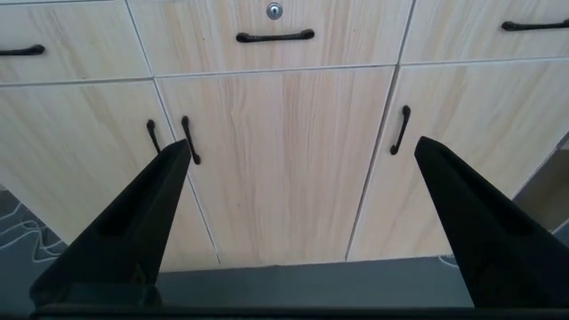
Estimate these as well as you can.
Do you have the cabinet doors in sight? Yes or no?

Yes

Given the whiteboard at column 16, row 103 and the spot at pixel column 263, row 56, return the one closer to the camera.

Not visible

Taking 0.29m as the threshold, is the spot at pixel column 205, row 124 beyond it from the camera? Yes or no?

Yes

